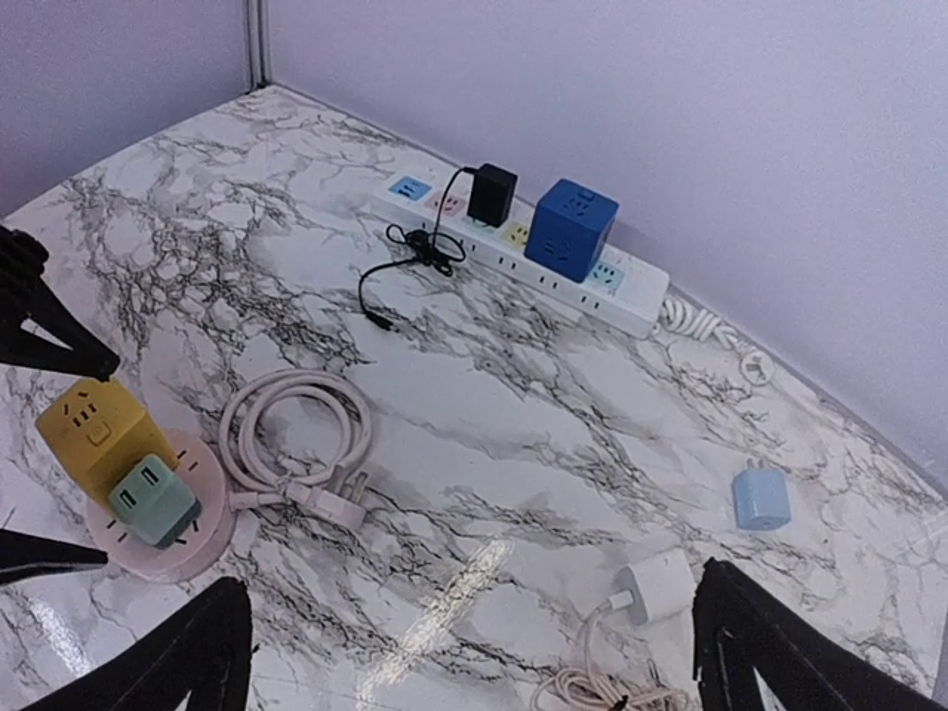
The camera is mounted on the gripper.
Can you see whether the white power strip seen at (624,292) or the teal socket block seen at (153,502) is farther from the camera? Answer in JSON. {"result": "white power strip"}
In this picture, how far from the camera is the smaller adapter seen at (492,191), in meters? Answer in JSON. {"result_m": 0.451}
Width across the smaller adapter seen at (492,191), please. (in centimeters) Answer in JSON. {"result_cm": 3.9}
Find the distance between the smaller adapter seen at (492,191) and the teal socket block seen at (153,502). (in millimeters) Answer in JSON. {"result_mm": 370}
